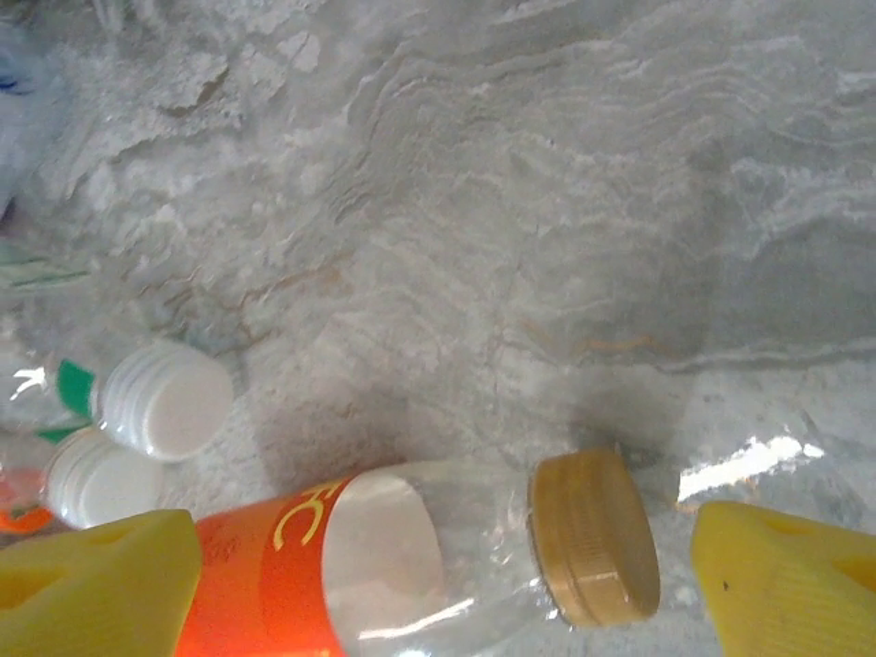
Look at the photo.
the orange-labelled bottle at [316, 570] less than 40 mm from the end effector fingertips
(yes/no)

No

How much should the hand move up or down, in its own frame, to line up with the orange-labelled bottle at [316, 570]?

44 mm down

